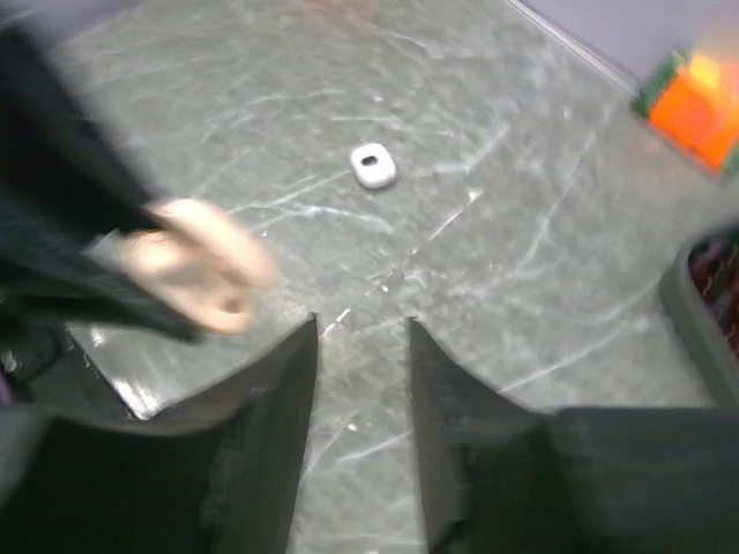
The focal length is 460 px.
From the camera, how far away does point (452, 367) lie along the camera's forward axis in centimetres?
10.1

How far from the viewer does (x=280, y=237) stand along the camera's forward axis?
1.609 ft

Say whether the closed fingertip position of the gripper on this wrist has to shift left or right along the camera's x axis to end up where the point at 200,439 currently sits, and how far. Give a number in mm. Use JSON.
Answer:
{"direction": "left", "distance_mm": 19}

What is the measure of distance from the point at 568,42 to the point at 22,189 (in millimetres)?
701

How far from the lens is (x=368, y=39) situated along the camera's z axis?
615 millimetres

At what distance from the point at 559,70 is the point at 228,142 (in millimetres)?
457

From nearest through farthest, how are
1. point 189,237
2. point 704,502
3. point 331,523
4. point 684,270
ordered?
point 704,502, point 189,237, point 331,523, point 684,270

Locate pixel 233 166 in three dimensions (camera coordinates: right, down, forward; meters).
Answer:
(-0.165, -0.123, 0.518)

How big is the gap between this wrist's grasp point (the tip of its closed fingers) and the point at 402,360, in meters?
0.311

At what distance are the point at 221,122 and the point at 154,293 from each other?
1.396ft

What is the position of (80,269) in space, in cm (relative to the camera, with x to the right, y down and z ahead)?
(-10.6, -0.2, 16.1)

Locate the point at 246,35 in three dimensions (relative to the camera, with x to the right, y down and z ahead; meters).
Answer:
(-0.175, -0.318, 0.598)

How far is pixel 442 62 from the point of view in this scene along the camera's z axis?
61.1 cm

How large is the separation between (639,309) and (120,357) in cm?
53.8

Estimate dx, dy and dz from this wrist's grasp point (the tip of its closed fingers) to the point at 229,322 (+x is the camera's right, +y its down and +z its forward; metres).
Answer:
(-0.054, 0.001, 0.033)

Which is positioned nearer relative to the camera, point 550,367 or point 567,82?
point 550,367

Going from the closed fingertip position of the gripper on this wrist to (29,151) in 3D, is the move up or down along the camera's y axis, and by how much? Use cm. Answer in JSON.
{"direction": "up", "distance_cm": 6.6}

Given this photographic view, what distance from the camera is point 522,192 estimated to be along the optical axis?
21.35 inches

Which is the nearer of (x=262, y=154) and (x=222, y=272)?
(x=222, y=272)

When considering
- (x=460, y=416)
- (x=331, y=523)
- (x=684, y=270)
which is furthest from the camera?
(x=684, y=270)

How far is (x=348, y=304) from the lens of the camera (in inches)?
18.45

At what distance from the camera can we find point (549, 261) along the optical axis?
20.06 inches

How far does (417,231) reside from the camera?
50.9cm

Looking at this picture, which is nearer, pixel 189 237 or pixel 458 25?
pixel 189 237

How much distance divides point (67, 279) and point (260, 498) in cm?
12.0

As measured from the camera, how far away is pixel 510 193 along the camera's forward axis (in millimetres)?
540

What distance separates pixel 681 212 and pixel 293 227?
1.540 ft
